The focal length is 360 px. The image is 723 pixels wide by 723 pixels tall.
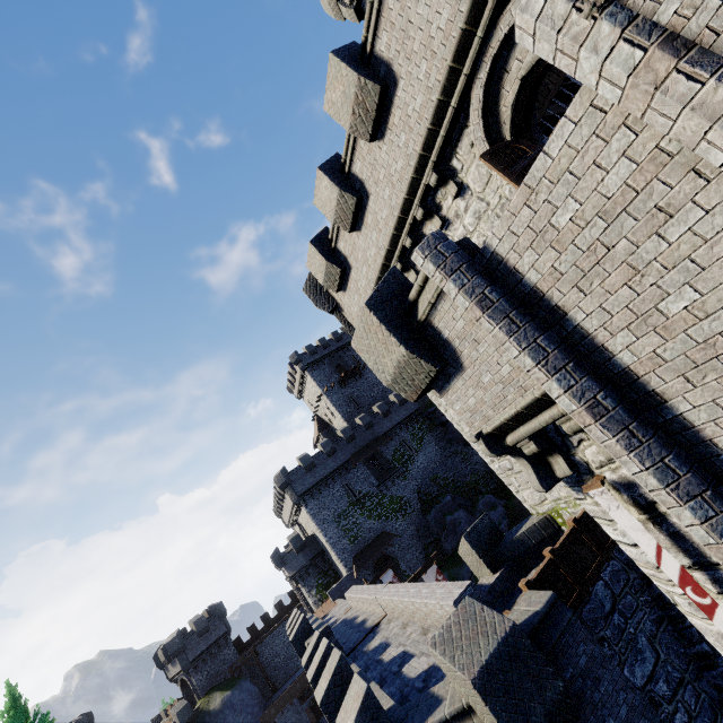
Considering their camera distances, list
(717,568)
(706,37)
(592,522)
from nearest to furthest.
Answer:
(706,37) → (717,568) → (592,522)

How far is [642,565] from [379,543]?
1463 inches

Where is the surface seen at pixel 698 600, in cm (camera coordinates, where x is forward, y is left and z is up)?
(487, -454, -322)

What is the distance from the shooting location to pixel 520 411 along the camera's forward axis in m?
5.48

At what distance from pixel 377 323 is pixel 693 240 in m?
4.21

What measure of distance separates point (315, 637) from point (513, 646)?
1291 cm

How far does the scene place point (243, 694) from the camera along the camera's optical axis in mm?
37562

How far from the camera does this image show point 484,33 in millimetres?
6812

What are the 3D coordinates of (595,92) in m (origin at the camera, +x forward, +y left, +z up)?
(3.51, -2.27, 2.61)

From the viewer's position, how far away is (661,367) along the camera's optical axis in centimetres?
415

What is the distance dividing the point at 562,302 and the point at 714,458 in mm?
2436

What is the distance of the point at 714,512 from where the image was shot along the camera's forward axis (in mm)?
4016

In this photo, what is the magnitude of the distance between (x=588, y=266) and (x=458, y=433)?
150 ft

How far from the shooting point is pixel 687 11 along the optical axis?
2586 millimetres

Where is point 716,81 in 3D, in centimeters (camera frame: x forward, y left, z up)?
(256, -251, 198)

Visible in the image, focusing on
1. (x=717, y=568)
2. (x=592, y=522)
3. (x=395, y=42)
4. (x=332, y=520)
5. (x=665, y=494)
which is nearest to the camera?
(x=665, y=494)

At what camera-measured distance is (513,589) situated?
11.6m

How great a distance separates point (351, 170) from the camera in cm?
1112

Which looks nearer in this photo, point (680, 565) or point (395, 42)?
point (680, 565)

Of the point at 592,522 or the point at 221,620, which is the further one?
the point at 221,620

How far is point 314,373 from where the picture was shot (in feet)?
181

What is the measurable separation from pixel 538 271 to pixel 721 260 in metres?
1.75

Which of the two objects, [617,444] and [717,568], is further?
[717,568]
